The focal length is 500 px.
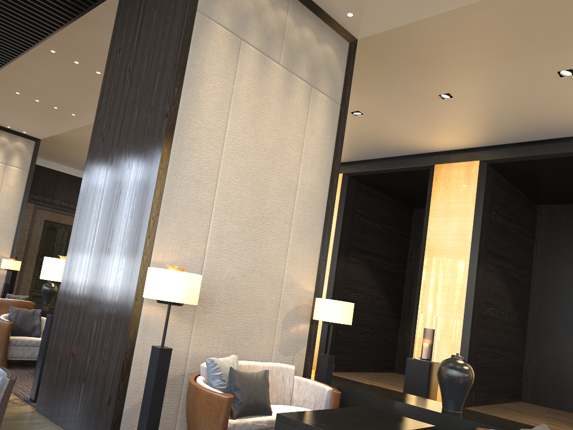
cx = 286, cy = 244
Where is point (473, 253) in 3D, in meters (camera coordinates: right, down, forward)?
(3.17, 0.15, 8.38)

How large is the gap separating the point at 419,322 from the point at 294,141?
4.64 m

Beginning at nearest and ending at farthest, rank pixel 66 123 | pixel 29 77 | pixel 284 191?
pixel 284 191 → pixel 29 77 → pixel 66 123

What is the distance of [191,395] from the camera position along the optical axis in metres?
3.44

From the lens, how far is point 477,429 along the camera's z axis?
3.51 m

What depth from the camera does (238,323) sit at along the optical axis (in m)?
4.29

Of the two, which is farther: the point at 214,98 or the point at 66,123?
the point at 66,123

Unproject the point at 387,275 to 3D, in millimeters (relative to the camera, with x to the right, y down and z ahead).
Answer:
(2405, 734, 11797)

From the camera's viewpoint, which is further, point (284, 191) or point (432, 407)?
point (284, 191)

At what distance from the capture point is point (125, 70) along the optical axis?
4342 mm

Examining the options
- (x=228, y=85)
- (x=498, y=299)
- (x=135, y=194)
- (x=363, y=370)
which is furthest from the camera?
(x=363, y=370)

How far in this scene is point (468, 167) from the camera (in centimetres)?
871

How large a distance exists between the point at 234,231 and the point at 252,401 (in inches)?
55.4

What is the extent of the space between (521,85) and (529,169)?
2.62 metres

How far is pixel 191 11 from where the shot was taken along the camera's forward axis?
384 centimetres

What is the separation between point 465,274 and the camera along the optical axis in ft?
27.5

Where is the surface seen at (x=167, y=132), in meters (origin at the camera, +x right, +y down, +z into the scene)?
(-0.89, -0.84, 3.71)

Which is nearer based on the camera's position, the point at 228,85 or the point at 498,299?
the point at 228,85

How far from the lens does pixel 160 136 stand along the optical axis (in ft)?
12.2

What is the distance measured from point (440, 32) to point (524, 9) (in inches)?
34.4

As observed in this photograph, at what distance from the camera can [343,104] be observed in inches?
209

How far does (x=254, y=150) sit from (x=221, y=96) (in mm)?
551

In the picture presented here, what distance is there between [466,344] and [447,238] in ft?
6.05
